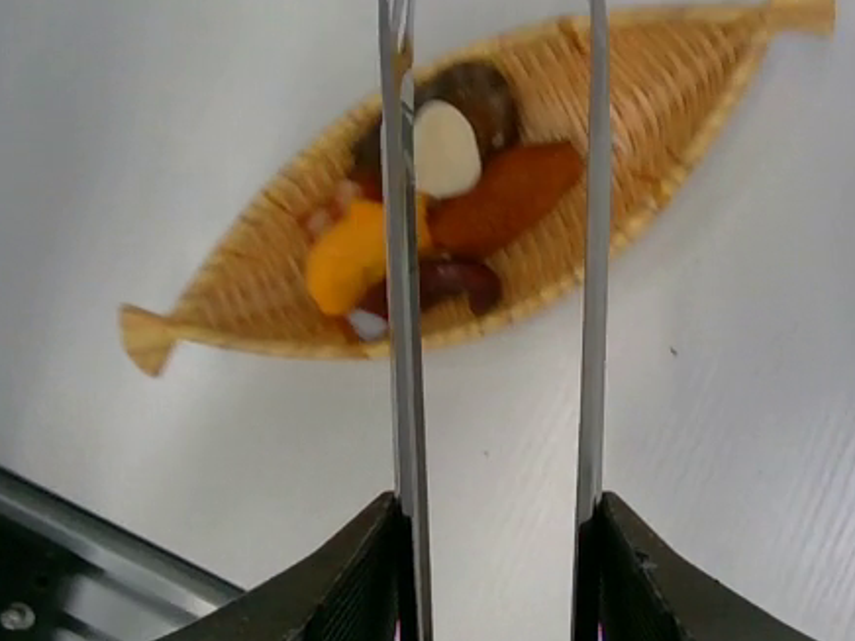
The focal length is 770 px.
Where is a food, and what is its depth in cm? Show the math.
Location: (448, 155)
Endpoints: (448, 104), (448, 197)
Size in pixels = 197 - 104 = 93 px
Physical size ≈ 3.4 cm
Depth = focal length × physical size / size in pixels = 770 × 3.4 / 93 = 28.2 cm
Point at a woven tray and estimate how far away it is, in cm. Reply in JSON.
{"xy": [683, 59], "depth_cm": 28.5}
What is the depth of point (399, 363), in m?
0.328
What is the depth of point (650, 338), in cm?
32.1
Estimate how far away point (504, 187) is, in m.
0.310
